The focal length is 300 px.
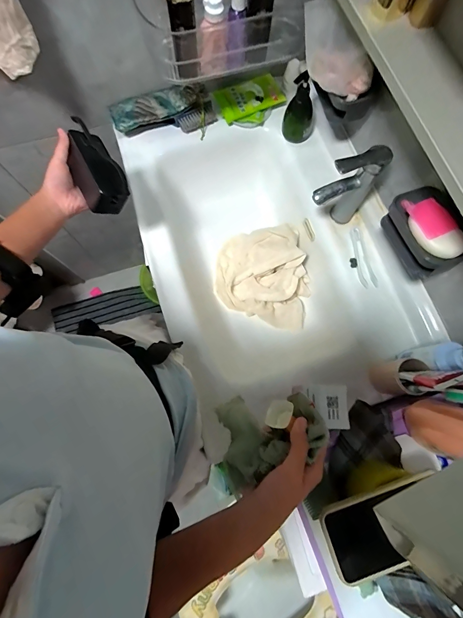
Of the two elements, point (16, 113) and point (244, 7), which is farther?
point (16, 113)

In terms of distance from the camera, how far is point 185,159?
0.730 meters

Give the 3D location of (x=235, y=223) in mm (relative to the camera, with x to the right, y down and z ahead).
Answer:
(10, -226, 790)

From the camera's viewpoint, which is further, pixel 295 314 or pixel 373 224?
pixel 295 314

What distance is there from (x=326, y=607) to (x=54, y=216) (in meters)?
1.146

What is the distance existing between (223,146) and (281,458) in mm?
704

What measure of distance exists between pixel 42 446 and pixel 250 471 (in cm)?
20.1

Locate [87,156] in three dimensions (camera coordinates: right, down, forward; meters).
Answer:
(-0.229, -0.243, 0.474)

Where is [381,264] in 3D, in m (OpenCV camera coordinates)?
(0.319, -0.095, 0.633)

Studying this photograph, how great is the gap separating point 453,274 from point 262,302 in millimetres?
382

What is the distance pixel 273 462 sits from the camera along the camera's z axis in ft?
0.981

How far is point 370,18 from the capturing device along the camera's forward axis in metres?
0.414

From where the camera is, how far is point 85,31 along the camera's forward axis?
537mm

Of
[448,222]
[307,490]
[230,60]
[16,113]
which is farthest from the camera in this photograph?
[16,113]

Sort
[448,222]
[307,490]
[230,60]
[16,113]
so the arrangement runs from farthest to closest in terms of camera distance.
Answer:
[16,113] → [230,60] → [448,222] → [307,490]

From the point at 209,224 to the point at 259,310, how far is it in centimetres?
26.5

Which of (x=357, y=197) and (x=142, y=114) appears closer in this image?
(x=357, y=197)

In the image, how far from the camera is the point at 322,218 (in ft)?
2.223

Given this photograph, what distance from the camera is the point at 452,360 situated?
460 mm

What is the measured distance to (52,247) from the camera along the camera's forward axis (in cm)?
109.4

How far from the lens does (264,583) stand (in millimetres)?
929

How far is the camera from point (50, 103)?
0.647m

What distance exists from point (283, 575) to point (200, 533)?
0.869m
